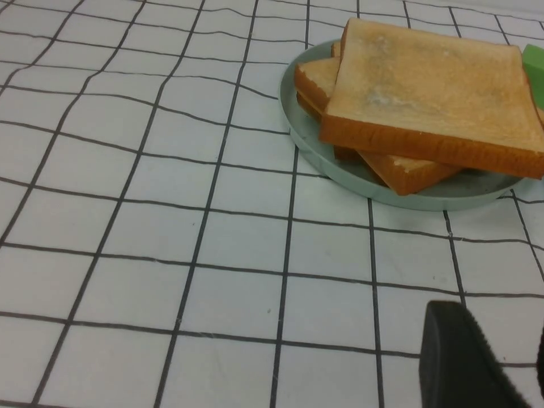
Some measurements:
Is the surface at <354, 90> less than 100 millimeters from the camera?
(1) Yes (2) No
Answer: 2
Is the surface at <425, 280> less than 200 millimeters from the camera?
(1) No (2) Yes
Answer: 1
Is the surface at <228, 57> less than 200 millimeters from the camera?
(1) Yes (2) No
Answer: 2
Is the surface at <18, 146> less than 100 millimeters from the camera?
(1) Yes (2) No
Answer: 2
